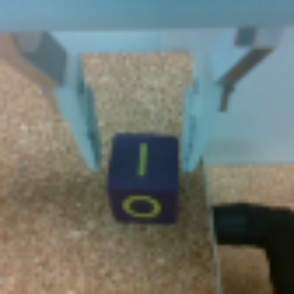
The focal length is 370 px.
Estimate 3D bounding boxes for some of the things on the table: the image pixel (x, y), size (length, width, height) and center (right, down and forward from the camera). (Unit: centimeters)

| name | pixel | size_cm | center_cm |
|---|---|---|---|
| dark blue cube | [141, 169] | [3.5, 3.3, 4.1] | [-0.1, 1.8, 19.9] |

